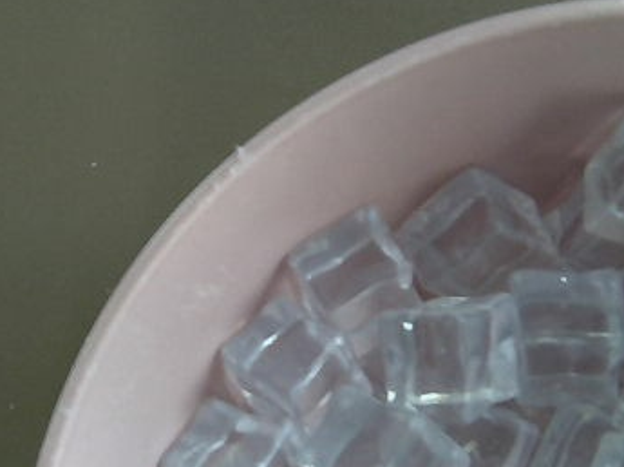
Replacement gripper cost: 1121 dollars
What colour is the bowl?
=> Pale pink
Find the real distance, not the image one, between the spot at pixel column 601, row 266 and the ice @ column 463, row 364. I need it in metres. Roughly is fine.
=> ~0.03 m.
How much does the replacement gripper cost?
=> 1121 dollars
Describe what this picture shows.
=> A close view of part of a pale pink bowl holding a pile of clear cubes that look like ice, against a plain greenish-grey surface.
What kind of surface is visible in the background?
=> It is a plain, dull greenish-grey surface.
